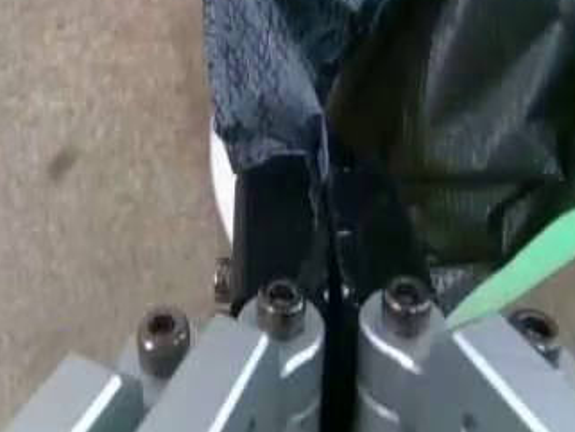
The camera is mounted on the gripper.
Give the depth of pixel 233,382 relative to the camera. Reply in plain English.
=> Around 77mm.
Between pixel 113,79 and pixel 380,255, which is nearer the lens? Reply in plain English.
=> Pixel 380,255, I think.
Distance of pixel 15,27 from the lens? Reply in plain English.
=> Its depth is about 375mm.
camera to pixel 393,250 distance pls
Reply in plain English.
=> I'd say 106mm.
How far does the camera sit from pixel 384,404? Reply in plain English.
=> Close to 93mm.
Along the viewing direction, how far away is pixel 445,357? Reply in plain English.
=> I'd estimate 83mm.
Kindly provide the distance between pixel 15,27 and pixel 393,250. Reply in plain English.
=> I'd say 352mm.
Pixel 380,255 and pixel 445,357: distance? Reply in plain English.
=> 24mm
